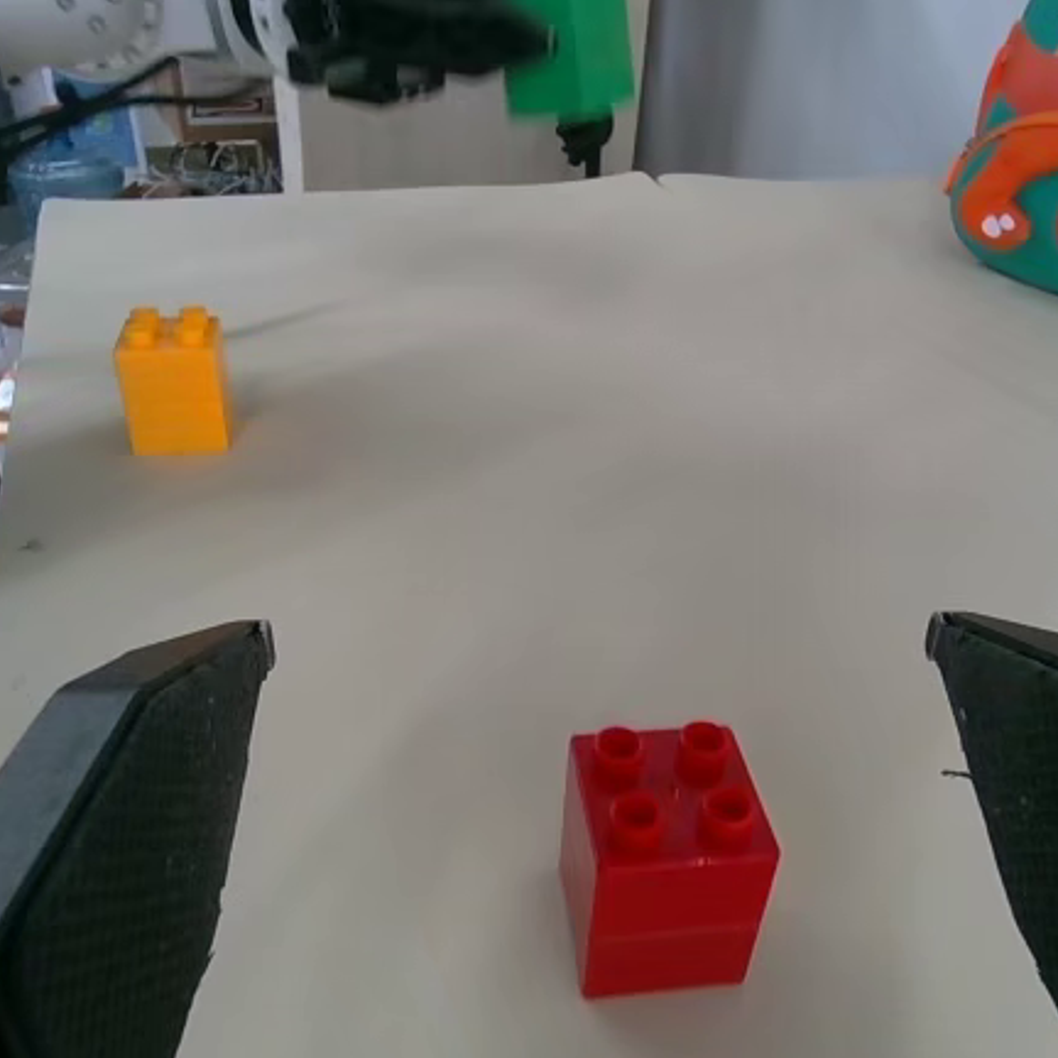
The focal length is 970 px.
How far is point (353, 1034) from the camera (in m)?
0.174
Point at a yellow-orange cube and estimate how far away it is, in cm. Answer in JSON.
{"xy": [170, 366], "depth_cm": 31.3}
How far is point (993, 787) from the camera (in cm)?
9.1
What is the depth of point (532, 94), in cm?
33.6
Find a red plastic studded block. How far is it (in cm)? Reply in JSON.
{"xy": [669, 853], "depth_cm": 15.7}
